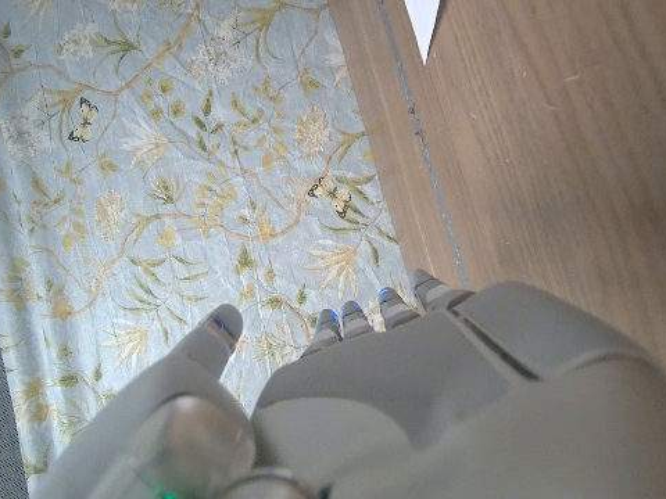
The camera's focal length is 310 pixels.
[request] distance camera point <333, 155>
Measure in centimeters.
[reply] The depth is 59.4 centimeters.
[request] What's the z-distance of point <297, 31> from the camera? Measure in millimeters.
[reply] About 613 millimeters.
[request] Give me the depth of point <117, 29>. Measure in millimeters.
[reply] It's roughly 638 millimeters from the lens.
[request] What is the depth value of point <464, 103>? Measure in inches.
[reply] Estimated at 8.6 inches.
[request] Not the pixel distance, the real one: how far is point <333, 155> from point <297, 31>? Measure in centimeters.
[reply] Around 23.9 centimeters.
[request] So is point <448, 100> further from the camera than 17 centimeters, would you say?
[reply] yep
